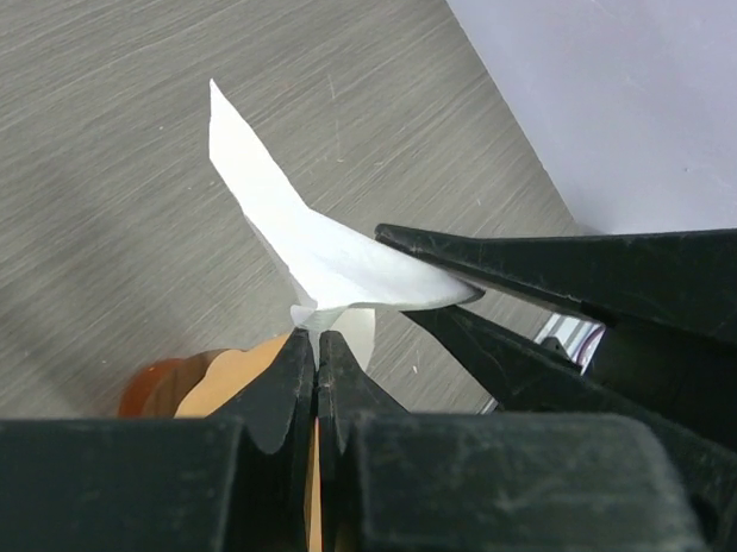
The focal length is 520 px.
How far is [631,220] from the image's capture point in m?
0.739

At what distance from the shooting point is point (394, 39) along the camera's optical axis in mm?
608

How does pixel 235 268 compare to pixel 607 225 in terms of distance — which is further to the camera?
pixel 607 225

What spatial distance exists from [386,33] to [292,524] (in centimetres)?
62.4

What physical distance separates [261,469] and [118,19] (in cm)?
49.9

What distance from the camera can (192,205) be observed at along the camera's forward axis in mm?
442

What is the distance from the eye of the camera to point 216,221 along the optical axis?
0.453m

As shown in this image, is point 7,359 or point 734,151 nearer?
point 7,359

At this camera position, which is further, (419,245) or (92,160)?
(92,160)

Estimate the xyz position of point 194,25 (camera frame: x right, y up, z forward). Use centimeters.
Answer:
(-16.3, 23.5, 46.7)

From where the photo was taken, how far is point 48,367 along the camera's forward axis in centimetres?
36.3

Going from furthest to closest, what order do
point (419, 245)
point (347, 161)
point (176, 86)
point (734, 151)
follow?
1. point (734, 151)
2. point (347, 161)
3. point (176, 86)
4. point (419, 245)

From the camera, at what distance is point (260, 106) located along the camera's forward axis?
1.624 ft

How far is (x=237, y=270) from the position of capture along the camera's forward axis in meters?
0.458

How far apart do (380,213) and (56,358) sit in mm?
339

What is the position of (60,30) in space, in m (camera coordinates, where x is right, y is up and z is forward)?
(-0.255, 0.203, 0.400)

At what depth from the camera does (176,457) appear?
1.23 inches

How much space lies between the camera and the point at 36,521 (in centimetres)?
2.8

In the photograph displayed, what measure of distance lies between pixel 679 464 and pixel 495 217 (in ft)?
1.936

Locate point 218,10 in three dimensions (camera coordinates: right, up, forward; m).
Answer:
(-0.145, 0.258, 0.484)

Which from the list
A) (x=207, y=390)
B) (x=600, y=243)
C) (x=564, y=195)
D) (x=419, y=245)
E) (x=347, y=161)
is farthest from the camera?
(x=564, y=195)

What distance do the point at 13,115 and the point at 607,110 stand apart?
64.6 centimetres

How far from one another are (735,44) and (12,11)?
675mm
